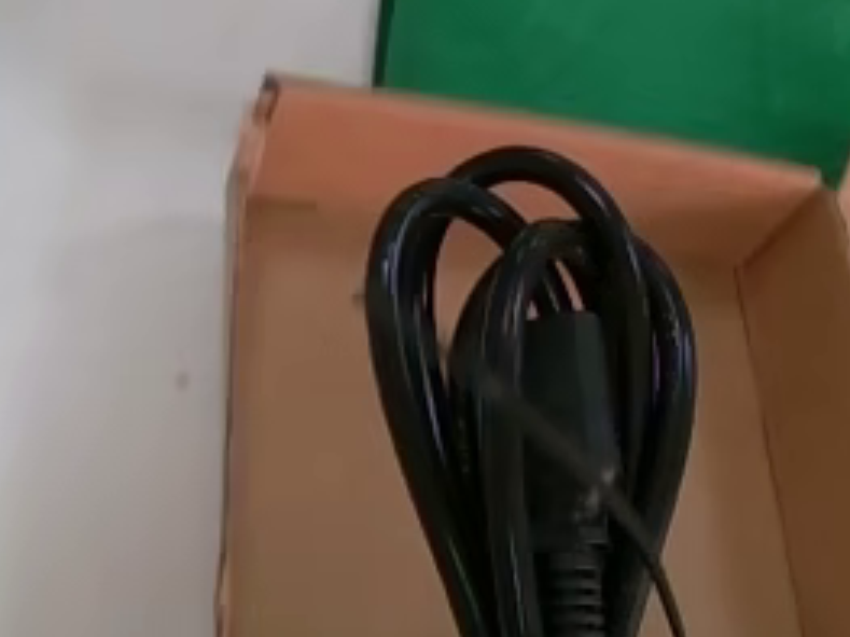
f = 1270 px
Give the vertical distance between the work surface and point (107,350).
0 mm.
